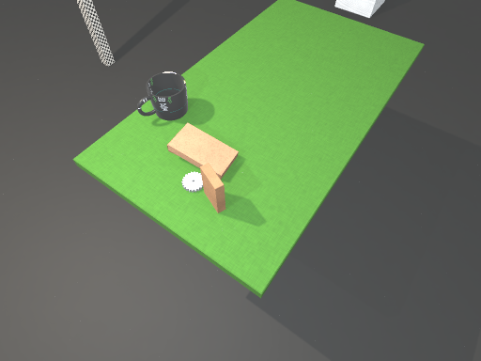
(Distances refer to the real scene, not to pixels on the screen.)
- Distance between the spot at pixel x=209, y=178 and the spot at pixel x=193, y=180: 4.6 inches
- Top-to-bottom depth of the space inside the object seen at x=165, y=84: 3.0 inches
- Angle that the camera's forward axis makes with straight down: 34°
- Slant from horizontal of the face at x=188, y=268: 0°
